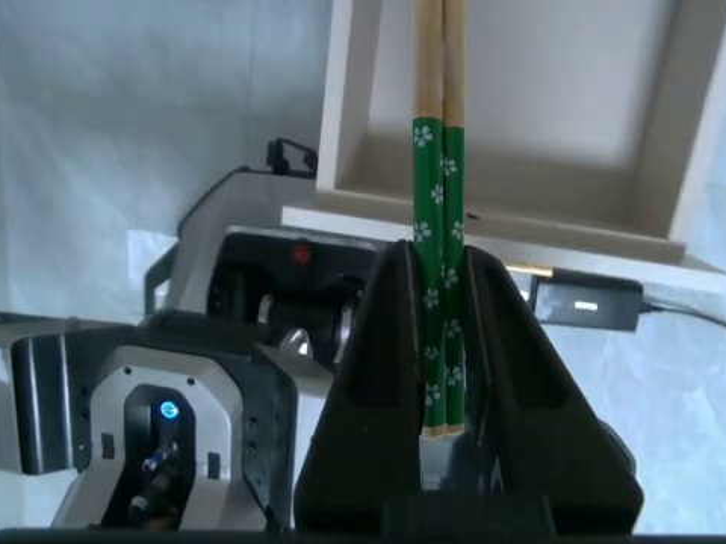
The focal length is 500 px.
The drawer at pixel (555, 105) is at a depth of 0.58 meters.
In this image, the depth of pixel (62, 29) is roughly 1.05 meters.
Pixel (115, 313) has a depth from the camera of 1.31 meters.
Between pixel (100, 159) and pixel (722, 402), the one that comes first in depth is pixel (722, 402).
Of the two, pixel (691, 458) and pixel (687, 21), the one nearest the camera is pixel (687, 21).
A straight line from pixel (687, 21) to the drawer at pixel (555, 105) would be 0.15 meters long.
The distance from the camera to pixel (672, 442) is 1.01 meters.
